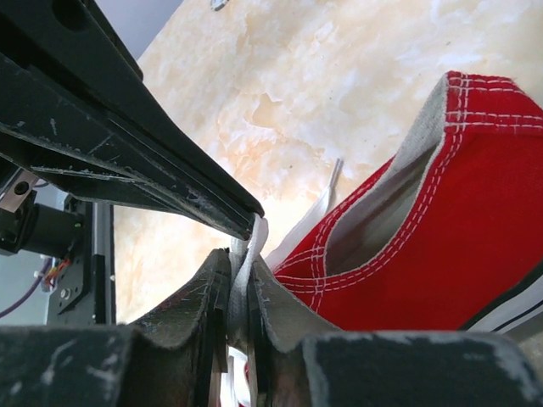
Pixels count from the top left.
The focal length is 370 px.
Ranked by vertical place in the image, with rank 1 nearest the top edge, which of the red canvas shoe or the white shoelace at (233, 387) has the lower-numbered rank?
the red canvas shoe
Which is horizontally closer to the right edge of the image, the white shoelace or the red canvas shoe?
the red canvas shoe
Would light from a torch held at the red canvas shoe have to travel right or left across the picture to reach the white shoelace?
left
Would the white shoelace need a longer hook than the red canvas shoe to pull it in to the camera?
yes
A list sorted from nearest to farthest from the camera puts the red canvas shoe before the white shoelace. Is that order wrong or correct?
correct
